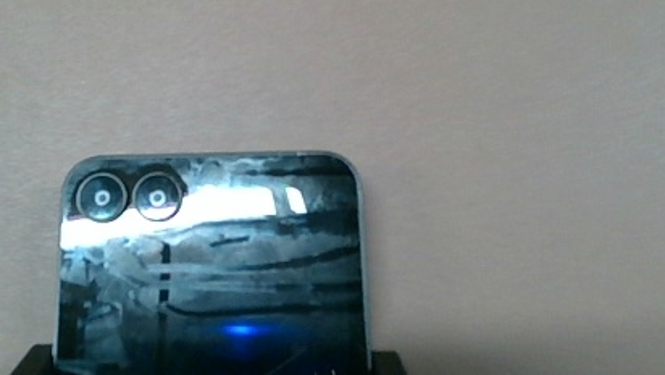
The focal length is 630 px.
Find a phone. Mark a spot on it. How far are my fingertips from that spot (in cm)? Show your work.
Where the fingertips would meet: pixel (221, 374), depth ≈ 16.4 cm
Phone: pixel (213, 345), depth ≈ 14.3 cm
Ahead = object depth - fingertip depth = 14.3 - 16.4 = -2.1 cm
Right of the fingertips ≈ 0.0 cm
Down from the fingertips ≈ -1.4 cm
Total distance = √(ahead² + right² + down²) = √((-2.1)² + 0.0² + (-1.4)²) = 2.5 cm
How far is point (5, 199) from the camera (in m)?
0.169
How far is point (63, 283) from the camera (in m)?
0.146
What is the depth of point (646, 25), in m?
0.179
